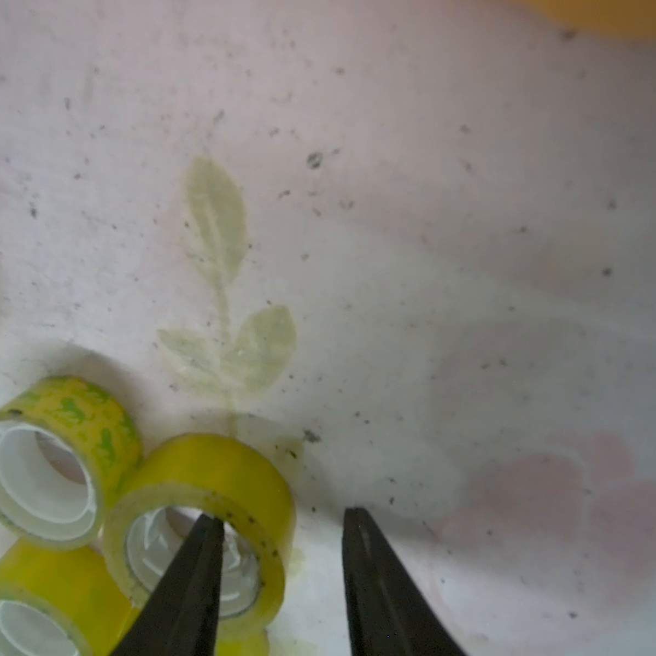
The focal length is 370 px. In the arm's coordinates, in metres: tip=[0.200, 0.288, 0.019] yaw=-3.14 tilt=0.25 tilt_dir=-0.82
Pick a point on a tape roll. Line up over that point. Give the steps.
Tape roll: at (203, 472)
Spot straight below the gripper: (281, 532)
Error right in the picture ≈ -0.019 m
Error up in the picture ≈ 0.018 m
Picture right, in the arm's axes = (cos(yaw), sin(yaw)) = (cos(-3.14), sin(-3.14)) = (-1.000, -0.002)
Picture up, in the arm's axes = (-sin(yaw), cos(yaw)) = (0.002, -1.000)
Move = error right × picture right + error up × picture up = -0.019 × (-1.000, -0.002) + 0.018 × (0.002, -1.000) = (0.019, -0.018) m
Goal = tip + move = (0.200, 0.288) + (0.019, -0.018) = (0.219, 0.270) m
Length of the move = √(0.019² + (-0.018)²) = 0.026 m
Lined up to begin with (within 0.02 m)? 0.026 ≥ 0.02, so no
